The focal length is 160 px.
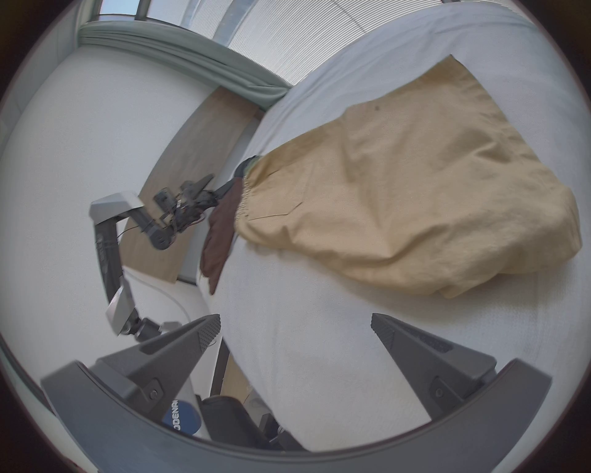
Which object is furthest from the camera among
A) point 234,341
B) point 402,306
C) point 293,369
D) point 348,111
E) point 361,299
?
point 234,341

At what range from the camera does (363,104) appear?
182 millimetres

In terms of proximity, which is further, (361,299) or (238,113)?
(238,113)

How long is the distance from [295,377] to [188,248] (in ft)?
3.113

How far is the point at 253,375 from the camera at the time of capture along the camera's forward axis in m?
0.200

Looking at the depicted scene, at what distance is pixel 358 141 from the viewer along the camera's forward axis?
0.183 meters

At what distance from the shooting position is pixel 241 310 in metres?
0.287

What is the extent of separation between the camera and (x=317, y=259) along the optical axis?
0.172m

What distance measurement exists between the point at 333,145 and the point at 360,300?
226mm

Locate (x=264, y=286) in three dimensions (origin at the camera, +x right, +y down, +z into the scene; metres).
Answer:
(-0.050, 0.082, 0.256)

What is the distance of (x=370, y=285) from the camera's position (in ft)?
0.389

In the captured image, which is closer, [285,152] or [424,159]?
[424,159]

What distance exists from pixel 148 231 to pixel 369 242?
47.6 centimetres

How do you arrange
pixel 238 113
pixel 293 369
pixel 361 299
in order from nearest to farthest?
pixel 361 299 < pixel 293 369 < pixel 238 113

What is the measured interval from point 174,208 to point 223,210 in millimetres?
193

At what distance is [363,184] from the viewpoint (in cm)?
17.0

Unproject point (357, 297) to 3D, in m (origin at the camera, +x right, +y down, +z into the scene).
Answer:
(0.057, 0.055, 0.133)

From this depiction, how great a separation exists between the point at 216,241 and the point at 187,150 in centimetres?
78.5

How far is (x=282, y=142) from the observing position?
46.4cm

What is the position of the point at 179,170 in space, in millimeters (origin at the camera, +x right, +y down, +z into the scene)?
(-706, -407, 810)

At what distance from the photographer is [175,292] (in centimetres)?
76.9

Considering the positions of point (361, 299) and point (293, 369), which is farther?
point (293, 369)

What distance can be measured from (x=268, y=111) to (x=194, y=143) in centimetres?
60.9
